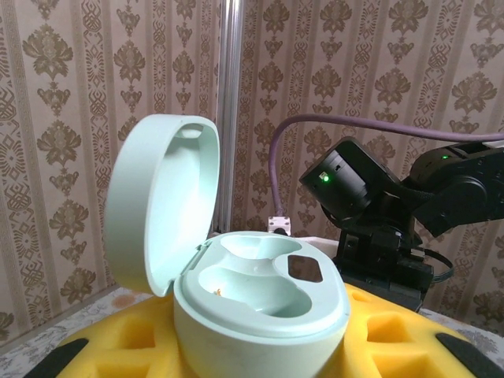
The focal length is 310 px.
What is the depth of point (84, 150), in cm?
53.2
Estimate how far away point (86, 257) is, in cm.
58.3
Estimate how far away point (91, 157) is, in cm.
54.7
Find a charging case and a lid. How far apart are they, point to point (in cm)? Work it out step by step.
Charging case: pixel (230, 305), depth ≈ 5.8 cm
Lid: pixel (161, 194), depth ≈ 8.1 cm
Gap in the image plane ≈ 2.9 cm
Depth gap = 8.1 - 5.8 = 2.3 cm
Distance = √(gap in the image plane² + depth gap²) = √(2.9² + 2.3²) = 3.7 cm
